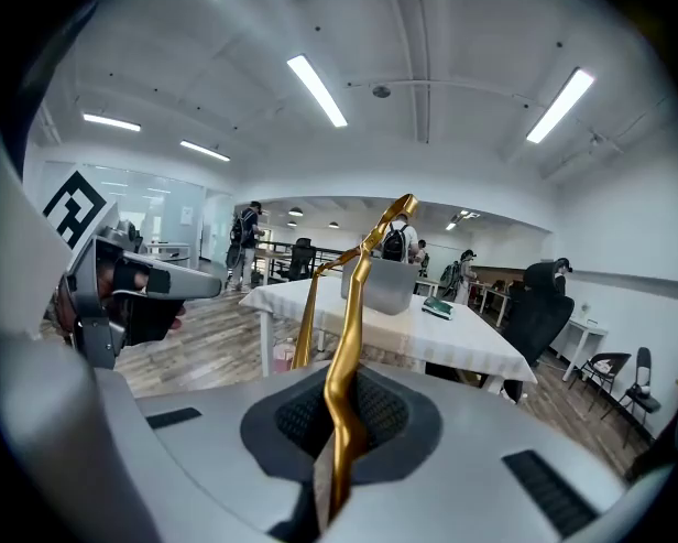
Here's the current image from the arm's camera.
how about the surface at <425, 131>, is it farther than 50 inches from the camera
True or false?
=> True.
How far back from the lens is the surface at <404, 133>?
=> 302 centimeters.
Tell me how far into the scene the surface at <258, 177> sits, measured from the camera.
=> 497 centimeters.
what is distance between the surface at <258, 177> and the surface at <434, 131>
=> 528 centimeters.
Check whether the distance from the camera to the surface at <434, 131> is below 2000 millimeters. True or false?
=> False.
